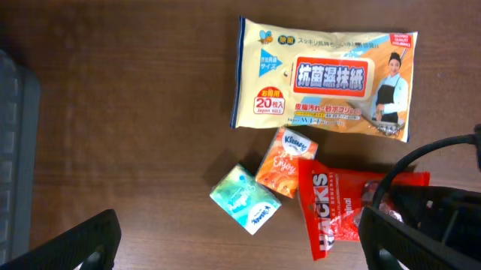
Between the red snack packet near (x=334, y=188) and the teal pack near (x=244, y=199), which has the larger pixel column number, counting from the image's left edge: the teal pack near (x=244, y=199) or the red snack packet near (x=334, y=188)?
1. the red snack packet
2. the teal pack
1
If this photo were mirrored by mistake, on which side of the red snack packet near (x=334, y=188) would the teal pack near (x=244, y=199) appear, left or right?
1. left
2. right
2
